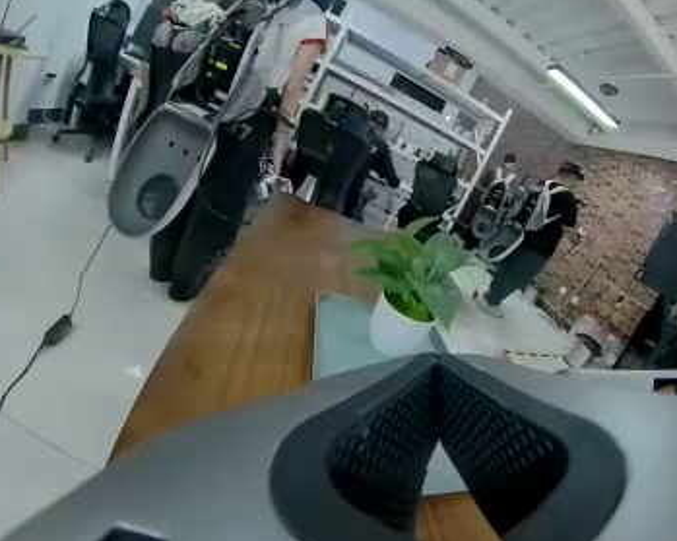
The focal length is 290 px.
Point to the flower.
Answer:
[416, 276]

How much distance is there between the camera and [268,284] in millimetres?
535

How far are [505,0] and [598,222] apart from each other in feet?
9.607

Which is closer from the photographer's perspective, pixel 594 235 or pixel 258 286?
pixel 258 286

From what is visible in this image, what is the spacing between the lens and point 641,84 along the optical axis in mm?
1561

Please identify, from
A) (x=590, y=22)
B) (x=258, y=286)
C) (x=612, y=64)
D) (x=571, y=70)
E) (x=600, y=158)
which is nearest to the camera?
(x=258, y=286)

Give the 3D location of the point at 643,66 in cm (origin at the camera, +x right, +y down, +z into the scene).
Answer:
(284.4, -192.0, 134.5)

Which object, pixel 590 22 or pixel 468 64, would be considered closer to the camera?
pixel 590 22

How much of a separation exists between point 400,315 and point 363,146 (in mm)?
1461

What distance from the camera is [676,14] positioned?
0.622 meters

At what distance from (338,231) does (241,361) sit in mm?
557

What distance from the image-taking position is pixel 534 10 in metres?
1.709

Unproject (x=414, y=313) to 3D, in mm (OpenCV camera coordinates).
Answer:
(112, 68, 444)

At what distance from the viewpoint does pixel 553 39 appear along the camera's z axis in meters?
1.939

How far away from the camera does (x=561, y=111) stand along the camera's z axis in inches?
115.62

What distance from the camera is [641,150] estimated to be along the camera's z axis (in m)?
2.175

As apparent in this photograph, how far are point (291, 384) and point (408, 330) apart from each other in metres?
0.181

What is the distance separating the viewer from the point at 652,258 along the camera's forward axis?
6.294 ft
